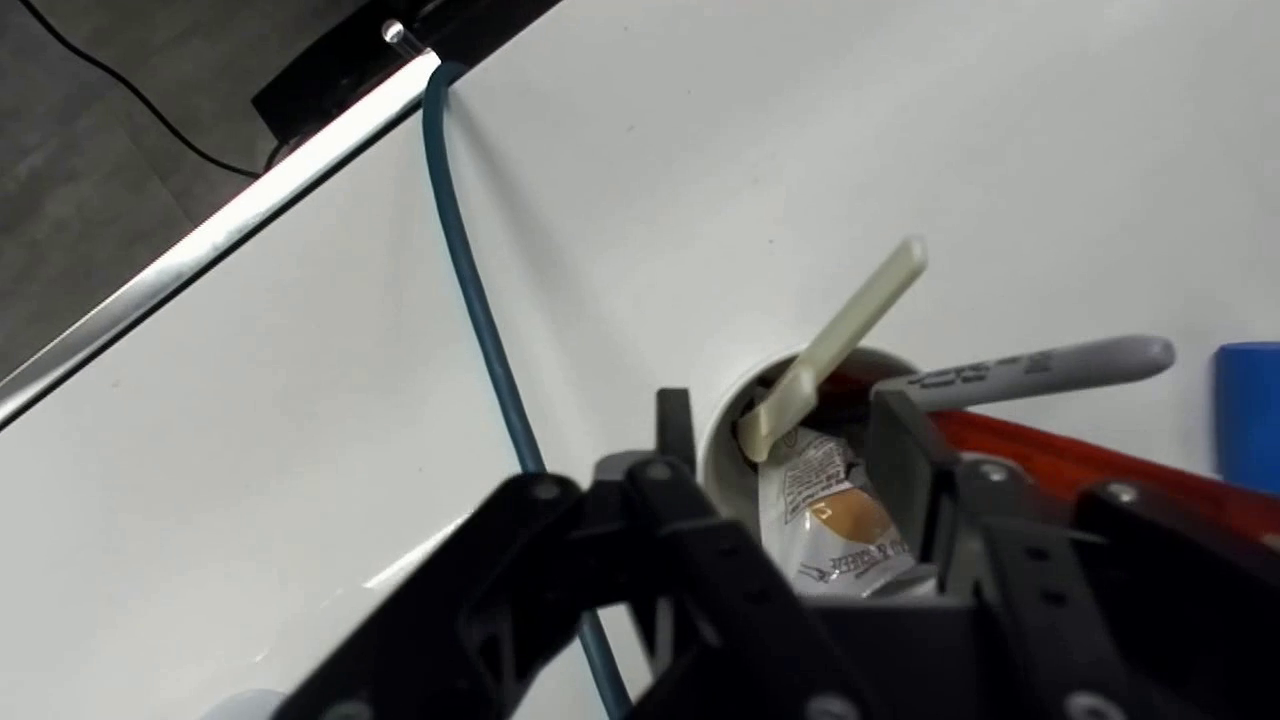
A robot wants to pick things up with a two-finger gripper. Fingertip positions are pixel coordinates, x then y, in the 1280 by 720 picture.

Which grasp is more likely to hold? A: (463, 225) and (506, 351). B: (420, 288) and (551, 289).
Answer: B

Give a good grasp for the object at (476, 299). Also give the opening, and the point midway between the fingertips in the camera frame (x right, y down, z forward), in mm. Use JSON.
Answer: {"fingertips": [[442, 265], [507, 241]], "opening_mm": 30, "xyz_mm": [-72, -47, 312]}

